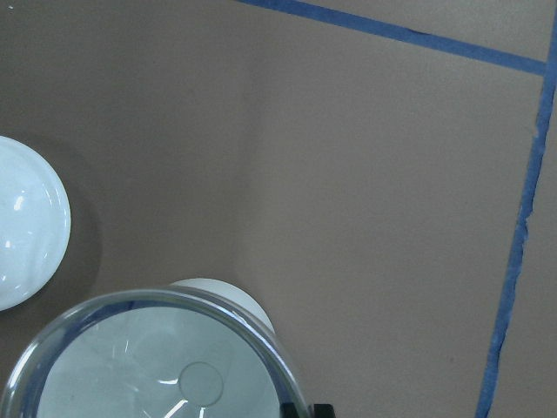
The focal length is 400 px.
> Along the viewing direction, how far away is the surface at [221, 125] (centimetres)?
26.1 centimetres
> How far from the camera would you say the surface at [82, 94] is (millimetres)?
259 millimetres
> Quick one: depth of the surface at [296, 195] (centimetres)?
26.0 centimetres
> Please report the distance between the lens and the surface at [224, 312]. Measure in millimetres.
178 millimetres
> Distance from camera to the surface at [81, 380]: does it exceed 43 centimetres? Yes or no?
no
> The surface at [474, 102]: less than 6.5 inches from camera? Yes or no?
no
